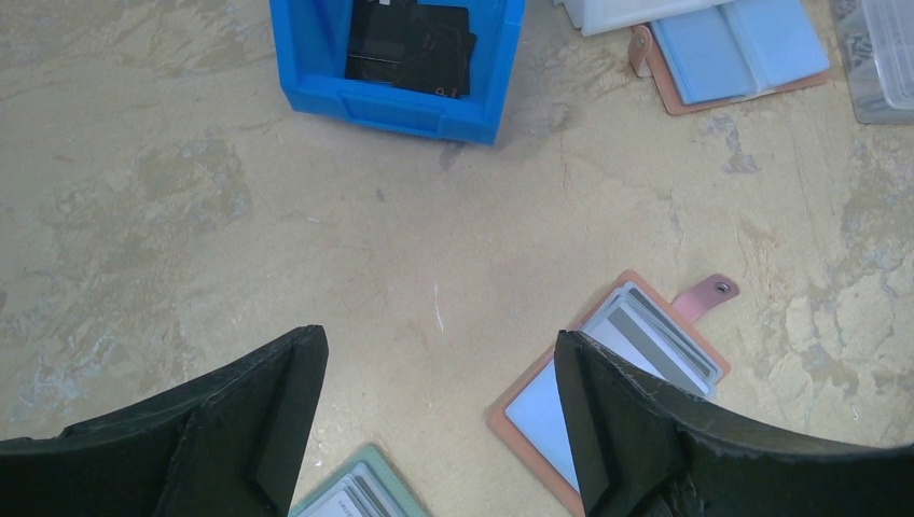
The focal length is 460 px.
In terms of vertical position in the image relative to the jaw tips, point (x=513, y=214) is further up.
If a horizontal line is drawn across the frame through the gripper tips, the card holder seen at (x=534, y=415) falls below it.
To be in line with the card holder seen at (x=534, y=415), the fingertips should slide 5.6 cm to the right.
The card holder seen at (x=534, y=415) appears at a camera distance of 31.9 cm.
